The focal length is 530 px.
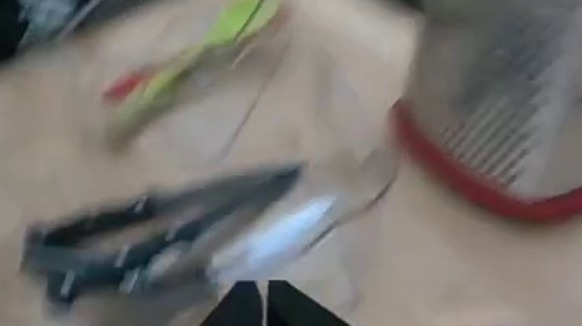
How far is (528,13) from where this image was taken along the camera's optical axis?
306 millimetres

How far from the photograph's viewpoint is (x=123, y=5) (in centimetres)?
64.5

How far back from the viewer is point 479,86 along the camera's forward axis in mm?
350

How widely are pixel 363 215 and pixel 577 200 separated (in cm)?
13.3

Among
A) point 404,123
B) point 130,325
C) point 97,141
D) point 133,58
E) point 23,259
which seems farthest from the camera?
point 133,58

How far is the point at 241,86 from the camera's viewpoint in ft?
1.717

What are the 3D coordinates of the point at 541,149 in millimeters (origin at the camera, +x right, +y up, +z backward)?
(145, 7, -340)

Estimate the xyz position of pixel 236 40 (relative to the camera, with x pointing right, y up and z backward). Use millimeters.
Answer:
(-55, 120, -531)

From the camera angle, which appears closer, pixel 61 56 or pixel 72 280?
pixel 72 280

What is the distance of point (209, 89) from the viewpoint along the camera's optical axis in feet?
1.720

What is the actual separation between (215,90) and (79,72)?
173 millimetres

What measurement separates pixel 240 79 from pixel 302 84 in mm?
62

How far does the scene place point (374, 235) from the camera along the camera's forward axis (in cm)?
38.3

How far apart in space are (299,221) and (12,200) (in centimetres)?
27.0

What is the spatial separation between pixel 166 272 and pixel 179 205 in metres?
0.072

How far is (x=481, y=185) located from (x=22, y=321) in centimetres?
33.3

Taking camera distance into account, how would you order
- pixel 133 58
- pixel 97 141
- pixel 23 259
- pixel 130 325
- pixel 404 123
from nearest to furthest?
1. pixel 130 325
2. pixel 23 259
3. pixel 404 123
4. pixel 97 141
5. pixel 133 58

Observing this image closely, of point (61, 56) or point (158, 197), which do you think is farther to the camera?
point (61, 56)

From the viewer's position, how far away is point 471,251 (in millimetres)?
367

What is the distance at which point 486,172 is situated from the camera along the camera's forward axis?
37.3 centimetres

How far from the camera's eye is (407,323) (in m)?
0.333

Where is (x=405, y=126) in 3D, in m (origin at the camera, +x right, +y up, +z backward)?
(0.085, 0.026, -0.425)

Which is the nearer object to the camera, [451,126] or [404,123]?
[451,126]
